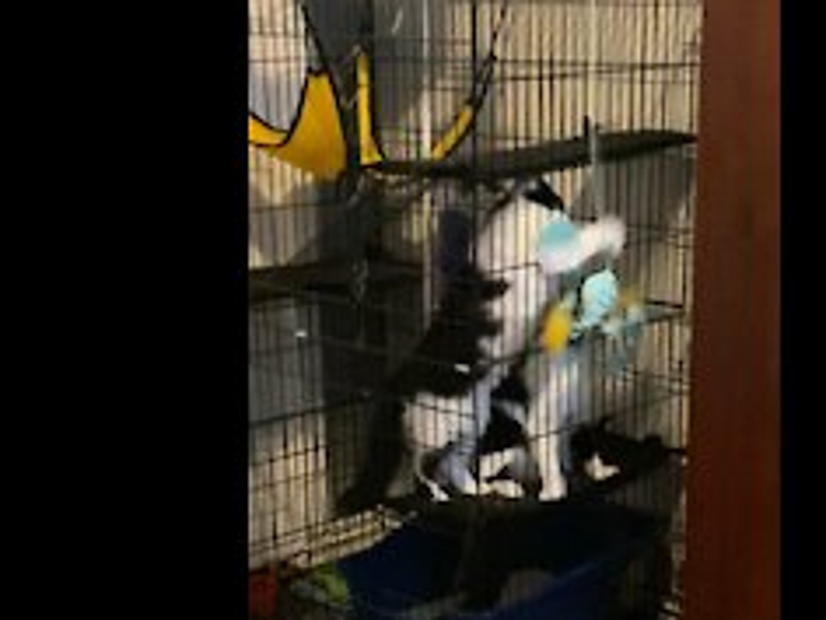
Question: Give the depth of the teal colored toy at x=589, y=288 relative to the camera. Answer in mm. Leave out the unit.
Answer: 3342

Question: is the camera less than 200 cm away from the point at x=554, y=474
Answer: No

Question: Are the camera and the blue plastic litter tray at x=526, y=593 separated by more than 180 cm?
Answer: Yes

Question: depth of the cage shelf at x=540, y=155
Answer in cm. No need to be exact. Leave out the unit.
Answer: 335

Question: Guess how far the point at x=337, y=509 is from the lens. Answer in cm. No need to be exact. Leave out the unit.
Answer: 369

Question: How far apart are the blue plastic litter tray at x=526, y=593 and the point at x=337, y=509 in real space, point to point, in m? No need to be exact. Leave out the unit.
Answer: 0.45

